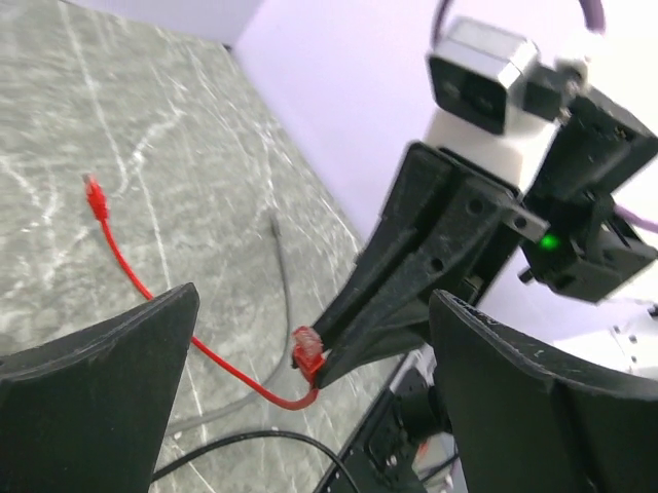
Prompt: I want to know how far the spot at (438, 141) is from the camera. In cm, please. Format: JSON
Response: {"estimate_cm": 21.1}

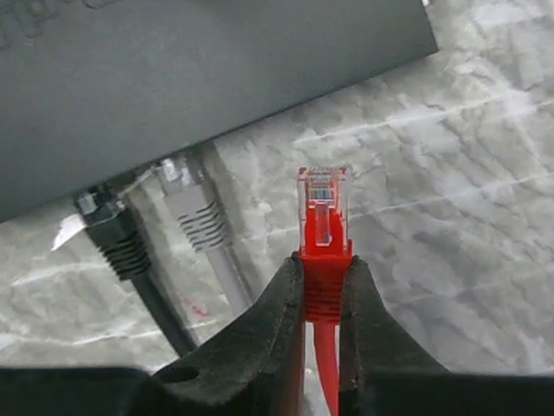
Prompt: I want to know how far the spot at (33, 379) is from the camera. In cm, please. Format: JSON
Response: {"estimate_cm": 3.6}

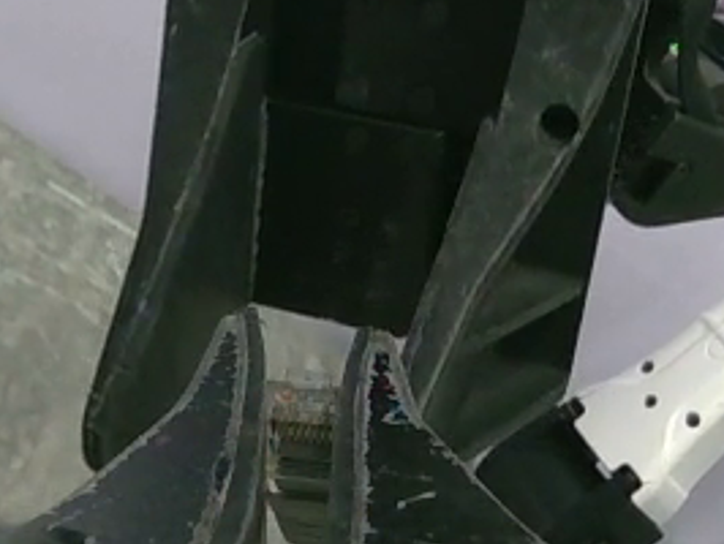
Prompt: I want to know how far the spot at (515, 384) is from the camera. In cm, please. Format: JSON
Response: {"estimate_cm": 22.2}

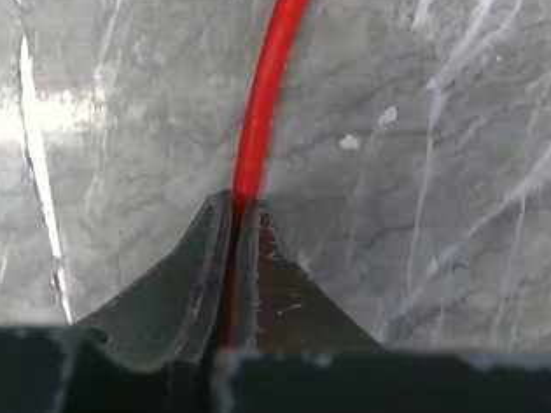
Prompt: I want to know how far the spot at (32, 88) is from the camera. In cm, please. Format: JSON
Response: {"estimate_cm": 14.6}

